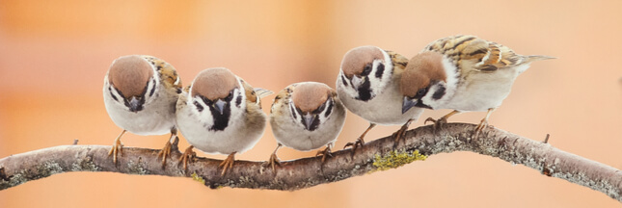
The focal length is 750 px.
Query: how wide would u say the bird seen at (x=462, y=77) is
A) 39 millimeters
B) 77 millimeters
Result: B)
